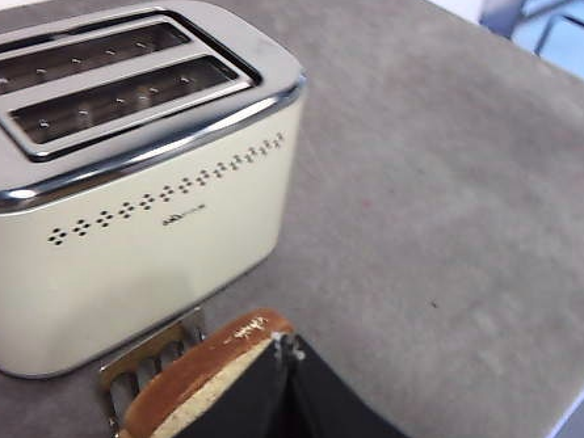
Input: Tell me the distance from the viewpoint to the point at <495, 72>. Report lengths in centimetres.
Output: 84
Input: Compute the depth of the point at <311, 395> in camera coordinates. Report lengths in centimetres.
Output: 10
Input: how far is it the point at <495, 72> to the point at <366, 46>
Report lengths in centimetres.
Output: 18
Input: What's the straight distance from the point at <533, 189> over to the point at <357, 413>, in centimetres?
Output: 62
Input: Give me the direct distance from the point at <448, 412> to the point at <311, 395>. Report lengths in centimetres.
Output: 37
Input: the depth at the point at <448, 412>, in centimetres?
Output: 44
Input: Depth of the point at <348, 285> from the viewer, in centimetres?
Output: 52
